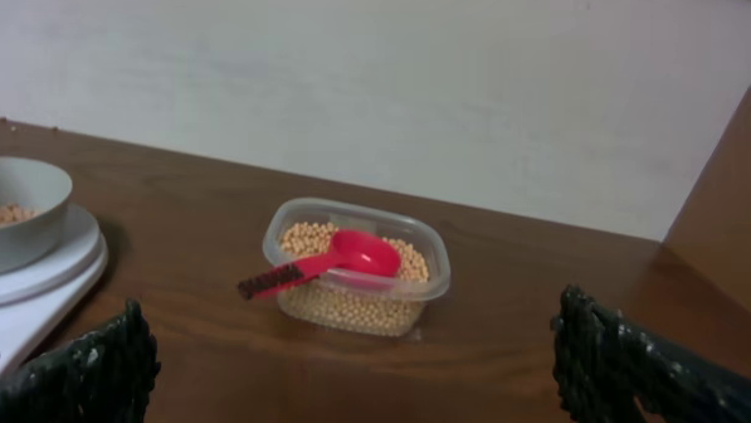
left or right from the fingertips to the bowl seen at (x=0, y=181): Left.
the red scoop horizontal offset from tool tip: Right: 1.0 centimeters.
remaining stroke from fingertips to the bowl seen at (x=0, y=181): 23.8 centimeters.
the scale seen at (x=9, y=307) left-right relation to gripper: Left.
